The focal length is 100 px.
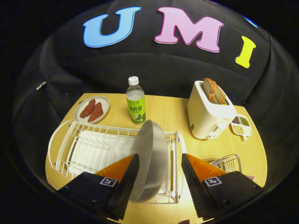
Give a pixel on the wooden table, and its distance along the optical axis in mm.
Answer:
(172, 108), 443 mm

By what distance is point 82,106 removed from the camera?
44.6 cm

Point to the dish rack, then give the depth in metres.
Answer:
[85,149], 0.292 metres

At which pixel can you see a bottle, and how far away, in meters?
(135, 100), 0.290 meters

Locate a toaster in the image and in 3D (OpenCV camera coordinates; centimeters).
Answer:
(209,113), at (16.2, 0.3, 24.1)

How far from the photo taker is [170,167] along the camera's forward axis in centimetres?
24.6

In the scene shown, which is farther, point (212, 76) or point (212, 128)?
point (212, 76)

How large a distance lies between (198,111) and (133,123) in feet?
0.775

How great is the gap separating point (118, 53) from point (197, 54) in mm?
380

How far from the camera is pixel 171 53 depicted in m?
0.393

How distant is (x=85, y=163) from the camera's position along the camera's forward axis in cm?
25.3

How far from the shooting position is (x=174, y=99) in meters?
0.489

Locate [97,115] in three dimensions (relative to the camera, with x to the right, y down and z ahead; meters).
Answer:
(-0.222, 0.015, 0.393)

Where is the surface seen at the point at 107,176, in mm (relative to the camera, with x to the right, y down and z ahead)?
(-47, 74, 78)

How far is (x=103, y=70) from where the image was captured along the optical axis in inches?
18.67

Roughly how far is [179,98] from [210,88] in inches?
9.39

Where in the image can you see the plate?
(150,161)

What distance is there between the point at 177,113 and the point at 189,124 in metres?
0.078

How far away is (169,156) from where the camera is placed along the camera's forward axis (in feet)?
0.895

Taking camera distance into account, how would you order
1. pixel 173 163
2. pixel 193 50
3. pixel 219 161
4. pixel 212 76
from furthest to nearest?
pixel 212 76, pixel 193 50, pixel 173 163, pixel 219 161

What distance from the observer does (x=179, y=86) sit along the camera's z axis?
1.743 ft

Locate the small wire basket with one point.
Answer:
(227, 163)

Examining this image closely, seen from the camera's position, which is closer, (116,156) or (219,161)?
(219,161)
